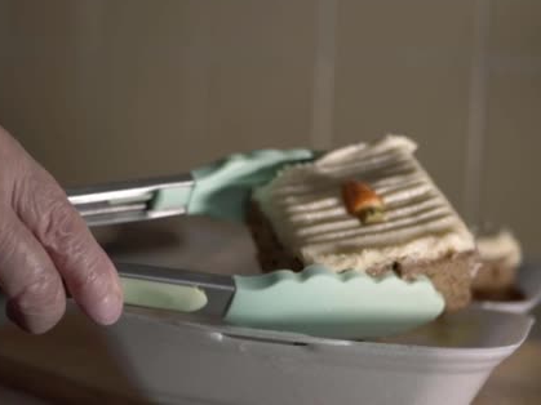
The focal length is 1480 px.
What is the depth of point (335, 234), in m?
0.595
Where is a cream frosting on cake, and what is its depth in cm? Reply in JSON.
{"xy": [346, 234], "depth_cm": 59.4}
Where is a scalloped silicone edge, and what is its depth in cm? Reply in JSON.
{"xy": [333, 303], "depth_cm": 55.2}
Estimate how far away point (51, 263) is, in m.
0.529
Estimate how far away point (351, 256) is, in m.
0.576
